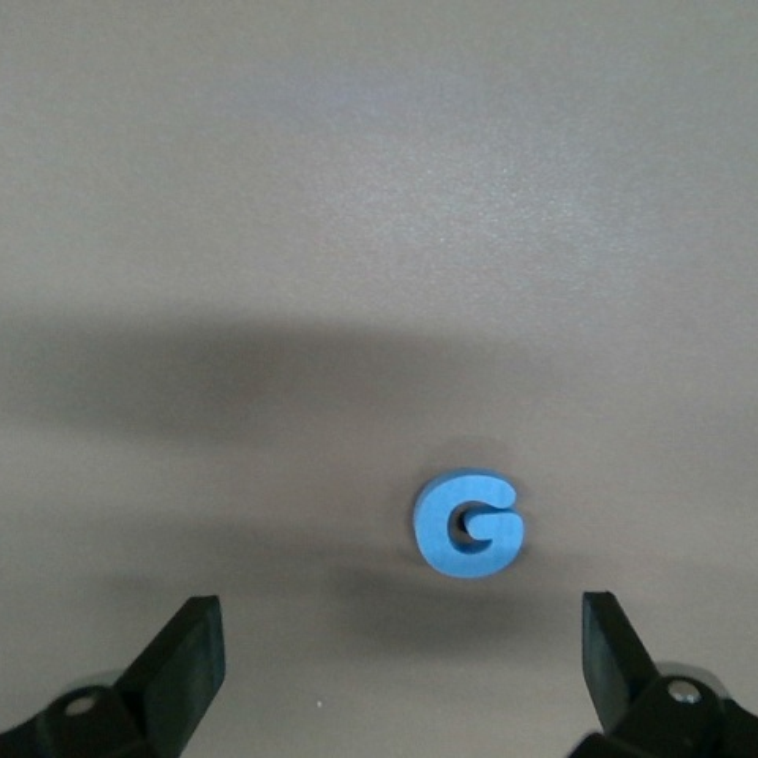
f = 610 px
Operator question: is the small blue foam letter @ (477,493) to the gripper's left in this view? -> No
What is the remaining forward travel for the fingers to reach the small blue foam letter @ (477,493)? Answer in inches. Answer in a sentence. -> The forward offset of the small blue foam letter @ (477,493) from the gripper's fingertips along the gripper's pointing direction is 0.5 in.
